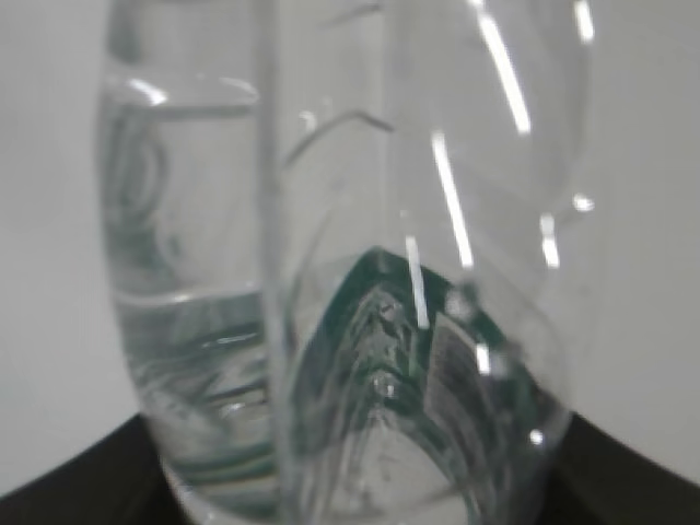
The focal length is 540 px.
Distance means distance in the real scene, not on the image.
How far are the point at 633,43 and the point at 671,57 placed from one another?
0.02 m

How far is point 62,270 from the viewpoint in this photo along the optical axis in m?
0.34

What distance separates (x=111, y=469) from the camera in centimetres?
7.1

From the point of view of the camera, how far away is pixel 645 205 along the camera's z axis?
11.83 inches

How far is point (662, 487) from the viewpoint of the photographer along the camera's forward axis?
0.213ft

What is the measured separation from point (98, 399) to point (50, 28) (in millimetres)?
245

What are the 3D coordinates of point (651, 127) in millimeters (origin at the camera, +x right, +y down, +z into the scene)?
(163, -63, 297)

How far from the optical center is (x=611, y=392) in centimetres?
30.2

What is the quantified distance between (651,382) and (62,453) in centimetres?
35.9

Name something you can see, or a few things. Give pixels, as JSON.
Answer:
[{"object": "clear bottle", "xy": [351, 273]}]

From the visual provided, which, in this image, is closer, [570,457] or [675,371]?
[570,457]

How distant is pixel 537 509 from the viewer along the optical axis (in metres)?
0.07

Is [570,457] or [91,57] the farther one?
[91,57]

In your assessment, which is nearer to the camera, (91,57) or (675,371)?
(675,371)

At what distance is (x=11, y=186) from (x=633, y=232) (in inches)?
13.61

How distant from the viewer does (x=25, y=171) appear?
1.005 feet

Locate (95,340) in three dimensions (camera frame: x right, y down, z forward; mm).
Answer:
(-178, 68, 375)

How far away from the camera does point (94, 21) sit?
1.162 feet
